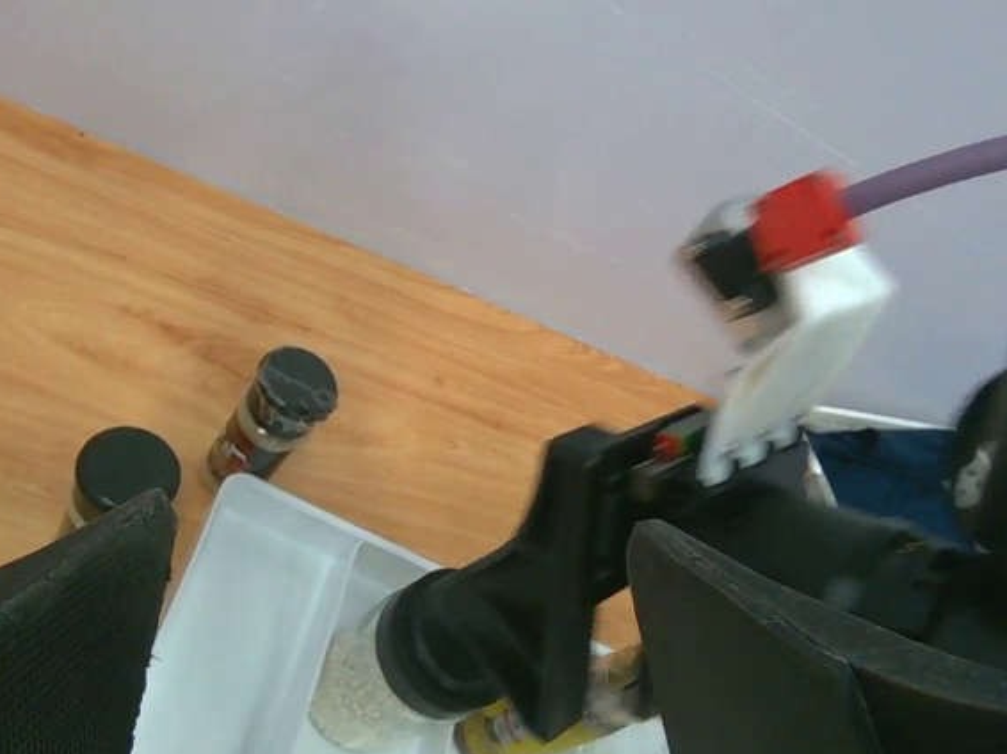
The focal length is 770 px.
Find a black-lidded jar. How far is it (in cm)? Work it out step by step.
Position in the image: (289, 401)
Endpoints: (244, 397), (295, 448)
Size in pixels = √((295 − 244)² + (448 − 397)²) = 72 px
Actual size ≈ 3.5 cm
Depth = focal length × actual size / size in pixels = 770 × 3.5 / 72 = 37.4 cm
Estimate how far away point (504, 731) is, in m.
0.387
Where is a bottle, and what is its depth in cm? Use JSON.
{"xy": [499, 745], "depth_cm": 39.4}
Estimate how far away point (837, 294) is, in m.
0.184
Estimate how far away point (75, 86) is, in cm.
48.4
